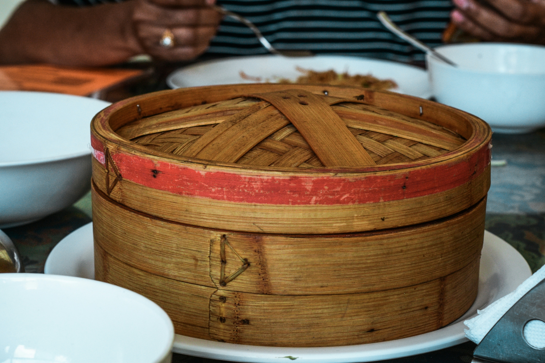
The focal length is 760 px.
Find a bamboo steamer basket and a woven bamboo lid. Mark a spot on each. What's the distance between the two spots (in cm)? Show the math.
Bamboo steamer basket: pixel (290, 212), depth: about 33.6 cm
Woven bamboo lid: pixel (290, 158), depth: about 36.0 cm
Gap in the image plane: about 2.5 cm
Depth gap = 36.0 - 33.6 = 2.4 cm
Total distance = sqrt(gap in the image plane^2 + depth gap^2) = sqrt(2.5^2 + 2.4^2) = 3.5 cm
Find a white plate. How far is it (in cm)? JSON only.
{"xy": [289, 70], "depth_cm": 80.7}
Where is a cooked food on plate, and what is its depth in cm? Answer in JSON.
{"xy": [332, 79], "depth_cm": 69.3}
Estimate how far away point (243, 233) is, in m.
0.339
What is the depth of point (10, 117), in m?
0.538
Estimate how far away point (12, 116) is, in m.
0.539
